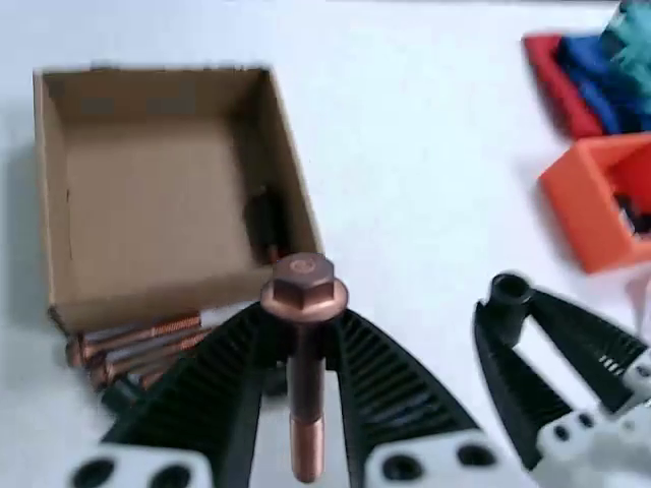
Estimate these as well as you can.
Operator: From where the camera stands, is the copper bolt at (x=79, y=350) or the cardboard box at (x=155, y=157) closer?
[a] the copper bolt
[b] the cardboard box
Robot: a
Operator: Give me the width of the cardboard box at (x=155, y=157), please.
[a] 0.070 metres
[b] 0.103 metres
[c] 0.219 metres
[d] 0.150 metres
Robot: d
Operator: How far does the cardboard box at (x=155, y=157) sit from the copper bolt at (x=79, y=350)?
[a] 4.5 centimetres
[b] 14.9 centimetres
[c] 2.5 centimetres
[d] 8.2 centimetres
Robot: b
